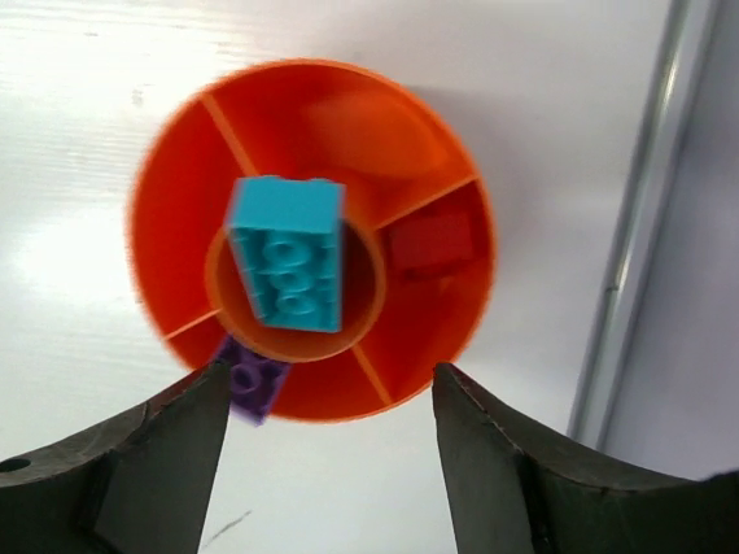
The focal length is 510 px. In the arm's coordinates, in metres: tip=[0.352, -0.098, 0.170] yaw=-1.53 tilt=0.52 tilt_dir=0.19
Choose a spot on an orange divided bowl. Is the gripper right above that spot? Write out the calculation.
Orange divided bowl: at (294, 120)
Spot straight below the gripper: (346, 311)
Gap right in the image: about -0.031 m
Gap up in the image: about 0.068 m
Image right, in the arm's axes = (cos(yaw), sin(yaw)) = (cos(-1.53), sin(-1.53)) = (0.041, -0.999)
Image up, in the arm's axes = (-sin(yaw), cos(yaw)) = (0.999, 0.041)
Move = gap right * image right + gap up * image up = -0.031 * (0.041, -0.999) + 0.068 * (0.999, 0.041) = (0.067, 0.034) m
New position = tip + move = (0.352, -0.098) + (0.067, 0.034) = (0.419, -0.064) m
Distance to move = sqrt(0.067^2 + 0.034^2) = 0.075 m
Lined up (within 0.02 m)? 0.075 >= 0.02, so no
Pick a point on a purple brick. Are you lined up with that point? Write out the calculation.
Purple brick: at (257, 376)
Spot straight below the gripper: (346, 311)
Gap right in the image: about -0.039 m
Gap up in the image: about -0.033 m
Image right, in the arm's axes = (cos(yaw), sin(yaw)) = (cos(-1.53), sin(-1.53)) = (0.041, -0.999)
Image up, in the arm's axes = (-sin(yaw), cos(yaw)) = (0.999, 0.041)
Move = gap right * image right + gap up * image up = -0.039 * (0.041, -0.999) + (-0.033) * (0.999, 0.041) = (-0.035, 0.038) m
New position = tip + move = (0.352, -0.098) + (-0.035, 0.038) = (0.317, -0.060) m
Distance to move = sqrt((-0.035)^2 + 0.038^2) = 0.052 m
Lined up (within 0.02 m)? 0.052 >= 0.02, so no
